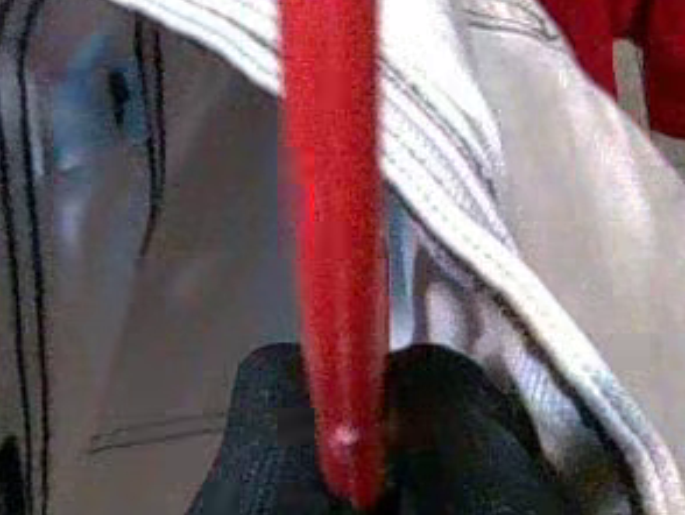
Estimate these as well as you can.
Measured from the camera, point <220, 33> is 8.1 centimetres away.
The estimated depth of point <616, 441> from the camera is 7.4 centimetres.
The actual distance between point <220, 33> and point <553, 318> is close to 3.6 centimetres.
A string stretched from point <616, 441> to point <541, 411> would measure 0.6 centimetres.
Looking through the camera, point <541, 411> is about 7.8 centimetres away.
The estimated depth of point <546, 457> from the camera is 7.6 centimetres.
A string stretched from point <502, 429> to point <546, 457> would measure 0.8 centimetres.
